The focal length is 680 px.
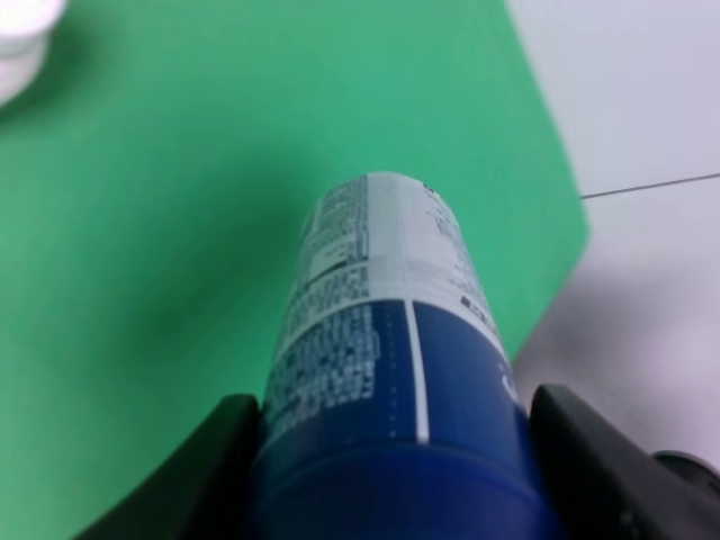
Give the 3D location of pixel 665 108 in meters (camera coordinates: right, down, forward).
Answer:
(0.218, -0.112, 0.490)

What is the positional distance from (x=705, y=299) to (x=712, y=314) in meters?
0.01

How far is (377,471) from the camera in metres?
0.08

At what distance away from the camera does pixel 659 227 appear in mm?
516

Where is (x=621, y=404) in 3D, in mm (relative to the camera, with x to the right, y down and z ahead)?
(202, 106, 530)

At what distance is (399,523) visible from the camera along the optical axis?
3.14 inches

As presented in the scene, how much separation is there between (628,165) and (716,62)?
9.0 cm

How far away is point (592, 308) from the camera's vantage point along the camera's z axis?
1.779ft

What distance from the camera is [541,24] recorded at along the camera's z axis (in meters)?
0.52

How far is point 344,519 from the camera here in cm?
8.2

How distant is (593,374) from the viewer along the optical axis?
542 mm

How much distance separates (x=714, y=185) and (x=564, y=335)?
0.16 m

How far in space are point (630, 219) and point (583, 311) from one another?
0.08 m

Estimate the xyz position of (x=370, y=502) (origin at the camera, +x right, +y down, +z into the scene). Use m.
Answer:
(0.001, 0.028, 0.082)

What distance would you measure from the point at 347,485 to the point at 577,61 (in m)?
0.49

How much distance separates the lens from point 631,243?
52.7 centimetres

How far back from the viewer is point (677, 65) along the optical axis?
477 mm

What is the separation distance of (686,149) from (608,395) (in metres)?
0.19
